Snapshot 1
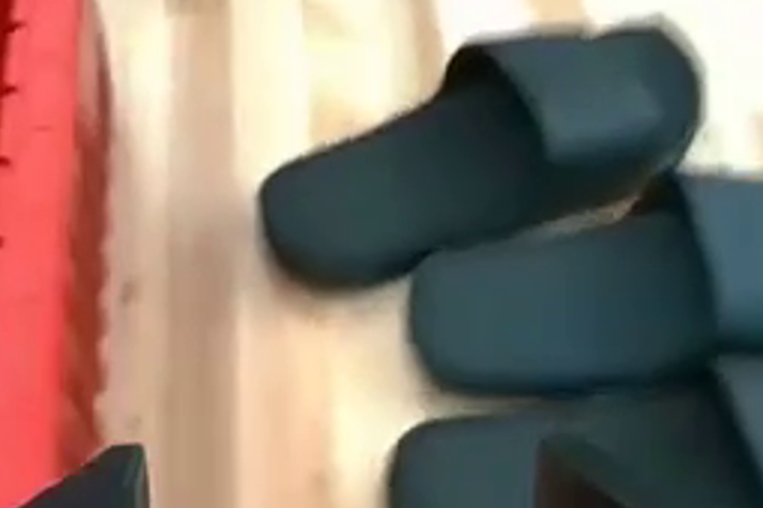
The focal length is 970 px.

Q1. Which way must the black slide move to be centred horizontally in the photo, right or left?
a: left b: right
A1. a

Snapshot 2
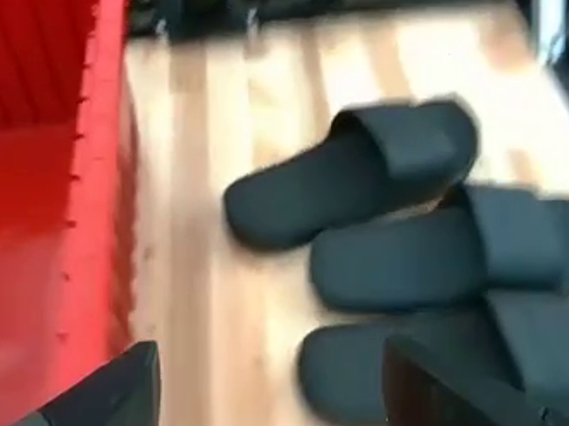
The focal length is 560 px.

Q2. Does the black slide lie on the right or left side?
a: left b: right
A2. b

